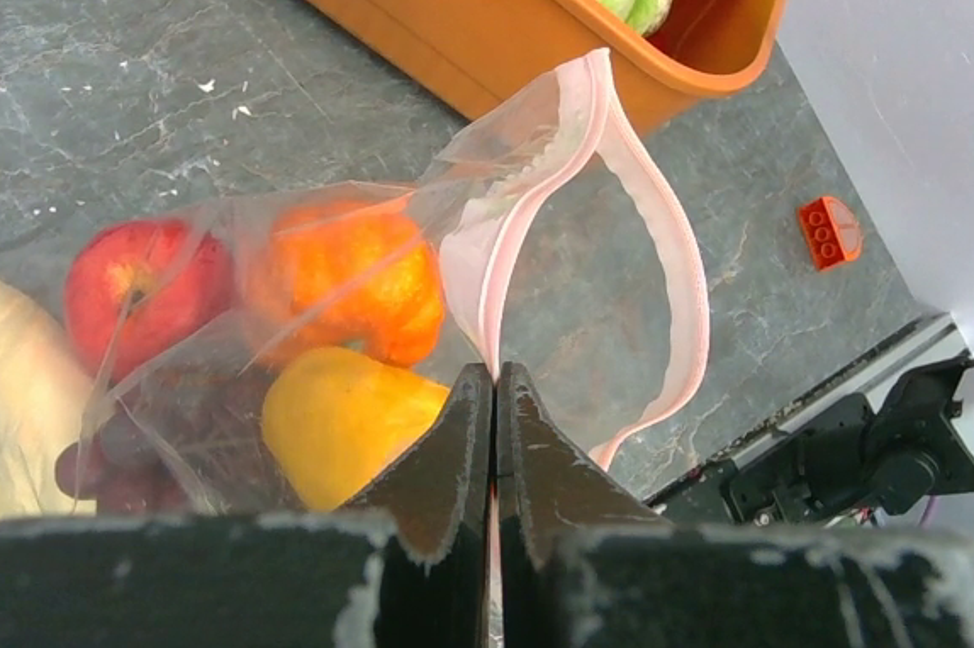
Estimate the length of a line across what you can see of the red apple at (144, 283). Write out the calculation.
Physical size ~ 7.1 cm
Edges: (69, 332), (215, 239)
Size in pixels = sqrt((215 - 69)**2 + (332 - 239)**2) = 173 px
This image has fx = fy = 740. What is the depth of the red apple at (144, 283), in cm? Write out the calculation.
Depth = focal length * physical size / size in pixels = 740 * 7.1 / 173 = 30.4 cm
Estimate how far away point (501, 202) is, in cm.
16.5
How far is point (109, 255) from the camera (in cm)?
30.7
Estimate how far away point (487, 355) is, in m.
0.143
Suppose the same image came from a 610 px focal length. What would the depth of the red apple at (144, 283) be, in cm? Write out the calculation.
Depth = focal length * physical size / size in pixels = 610 * 7.1 / 173 = 25.0 cm
